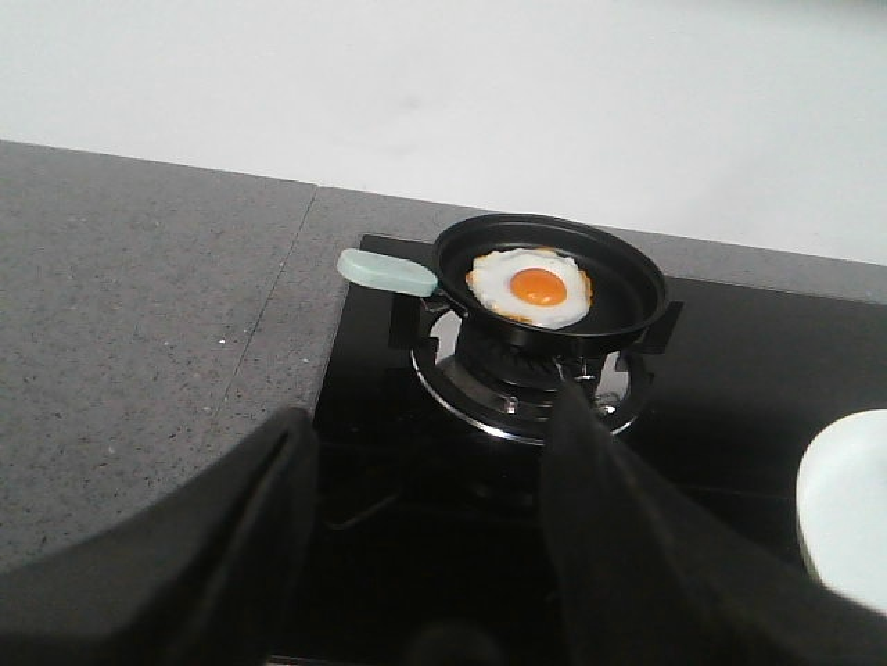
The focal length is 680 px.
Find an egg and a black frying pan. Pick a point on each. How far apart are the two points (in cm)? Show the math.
Egg: at (531, 285), depth ≈ 47.0 cm
Black frying pan: at (629, 301), depth ≈ 48.7 cm
Gap in the image plane ≈ 7.3 cm
Depth gap = 48.7 - 47.0 = 1.7 cm
Straight-line distance = sqrt(gap in the image plane^2 + depth gap^2) = sqrt(7.3^2 + 1.7^2) = 7.5 cm
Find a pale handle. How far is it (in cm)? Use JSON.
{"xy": [367, 269], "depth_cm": 38.4}
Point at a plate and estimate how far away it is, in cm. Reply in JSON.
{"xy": [841, 475], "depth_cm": 38.2}
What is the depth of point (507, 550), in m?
0.38
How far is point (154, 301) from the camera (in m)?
0.53
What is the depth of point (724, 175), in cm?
71.6
